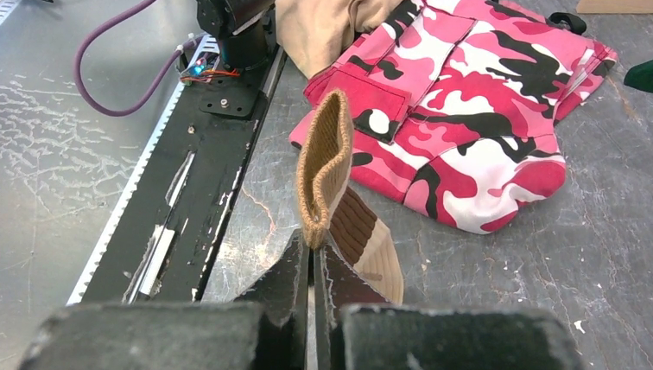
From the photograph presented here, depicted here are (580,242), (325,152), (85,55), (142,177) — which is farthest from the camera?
(85,55)

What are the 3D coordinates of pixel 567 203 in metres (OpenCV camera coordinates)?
(0.254, 0.020, 0.396)

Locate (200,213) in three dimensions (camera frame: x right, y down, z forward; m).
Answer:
(-0.139, 0.032, 0.407)

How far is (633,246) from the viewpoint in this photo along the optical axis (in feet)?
1.22

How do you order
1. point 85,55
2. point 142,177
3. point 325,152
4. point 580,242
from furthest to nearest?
point 85,55 → point 142,177 → point 580,242 → point 325,152

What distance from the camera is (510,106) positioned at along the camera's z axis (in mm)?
409

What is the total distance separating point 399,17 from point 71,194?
0.45 metres

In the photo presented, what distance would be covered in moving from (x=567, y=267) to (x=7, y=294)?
1.852ft

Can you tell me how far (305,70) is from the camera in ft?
1.60

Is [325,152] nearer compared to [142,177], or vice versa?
[325,152]

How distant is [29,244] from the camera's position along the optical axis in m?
0.40

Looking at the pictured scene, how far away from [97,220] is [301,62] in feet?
1.02

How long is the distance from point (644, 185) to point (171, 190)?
515mm

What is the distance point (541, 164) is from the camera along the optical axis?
13.94 inches

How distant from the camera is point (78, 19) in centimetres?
57.9

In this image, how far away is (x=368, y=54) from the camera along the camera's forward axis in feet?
1.48

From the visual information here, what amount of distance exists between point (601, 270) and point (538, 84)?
20.8 cm

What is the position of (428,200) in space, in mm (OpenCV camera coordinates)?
(101, 15, 373)

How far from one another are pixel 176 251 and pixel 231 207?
0.243 feet

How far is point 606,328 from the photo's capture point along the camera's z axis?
1.103 feet

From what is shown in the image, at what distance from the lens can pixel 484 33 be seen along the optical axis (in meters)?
0.46

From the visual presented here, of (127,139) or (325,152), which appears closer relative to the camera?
(325,152)

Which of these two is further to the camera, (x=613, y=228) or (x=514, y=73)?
(x=514, y=73)
